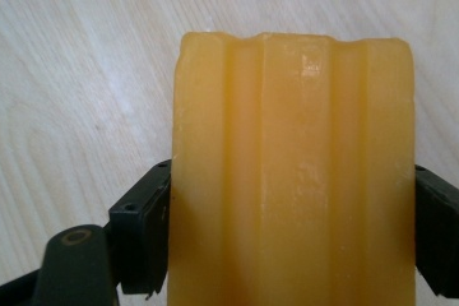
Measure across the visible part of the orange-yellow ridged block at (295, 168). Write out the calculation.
Actual size: about 6.5 cm
Edge pixels: (171, 168), (413, 168)
Size in pixels = 413 - 171 = 242 px
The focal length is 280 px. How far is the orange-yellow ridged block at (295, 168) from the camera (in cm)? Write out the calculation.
Depth = focal length * actual size / size in pixels = 280 * 6.5 / 242 = 7.5 cm
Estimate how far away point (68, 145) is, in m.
0.111
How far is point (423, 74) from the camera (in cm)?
11.6
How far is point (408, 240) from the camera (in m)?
0.074
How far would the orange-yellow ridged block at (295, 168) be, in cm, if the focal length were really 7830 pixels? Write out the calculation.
Depth = focal length * actual size / size in pixels = 7830 * 6.5 / 242 = 210.3 cm
